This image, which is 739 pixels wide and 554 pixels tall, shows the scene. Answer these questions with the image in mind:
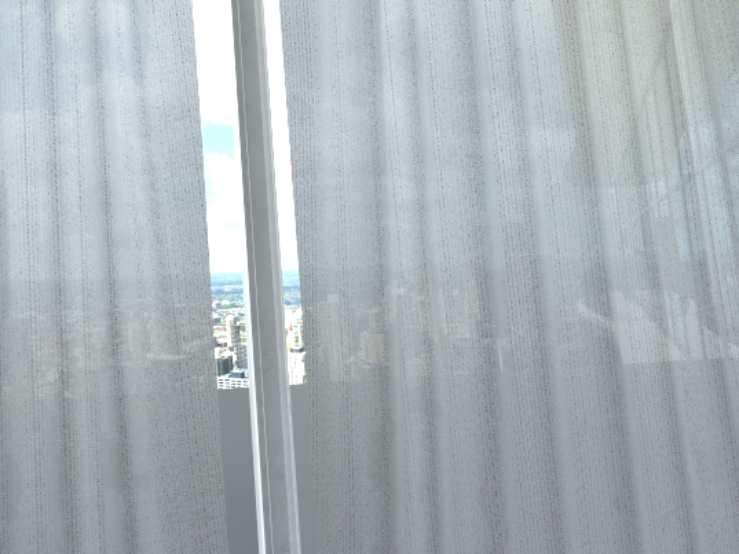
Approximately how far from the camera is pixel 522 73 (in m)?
2.75

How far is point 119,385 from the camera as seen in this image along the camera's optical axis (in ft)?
8.06

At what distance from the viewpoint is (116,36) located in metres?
2.66

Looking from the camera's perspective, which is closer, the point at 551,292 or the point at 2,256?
the point at 2,256

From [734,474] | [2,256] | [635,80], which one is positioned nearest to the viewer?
[2,256]

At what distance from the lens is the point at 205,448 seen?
8.23ft

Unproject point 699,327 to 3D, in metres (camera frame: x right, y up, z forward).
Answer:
(0.73, -0.11, 2.71)

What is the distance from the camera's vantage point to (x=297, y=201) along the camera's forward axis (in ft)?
8.50

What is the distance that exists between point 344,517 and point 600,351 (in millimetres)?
659

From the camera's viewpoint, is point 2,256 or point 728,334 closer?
point 2,256

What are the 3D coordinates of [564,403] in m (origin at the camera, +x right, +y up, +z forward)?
(0.43, -0.28, 2.66)

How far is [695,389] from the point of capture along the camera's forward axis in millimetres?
2714

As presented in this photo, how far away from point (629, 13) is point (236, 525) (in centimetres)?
149

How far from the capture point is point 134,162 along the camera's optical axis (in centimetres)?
261

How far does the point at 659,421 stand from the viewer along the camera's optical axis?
2.67 m

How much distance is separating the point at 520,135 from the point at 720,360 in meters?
0.66

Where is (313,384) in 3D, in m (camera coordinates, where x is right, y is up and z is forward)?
(-0.12, -0.22, 2.52)

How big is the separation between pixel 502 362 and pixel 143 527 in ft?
2.70

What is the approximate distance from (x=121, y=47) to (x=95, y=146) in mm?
257

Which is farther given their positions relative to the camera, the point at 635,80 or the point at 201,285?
the point at 635,80

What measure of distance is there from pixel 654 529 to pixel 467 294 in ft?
2.14

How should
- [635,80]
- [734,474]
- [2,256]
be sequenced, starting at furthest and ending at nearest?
[635,80] → [734,474] → [2,256]

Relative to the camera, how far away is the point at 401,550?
250cm
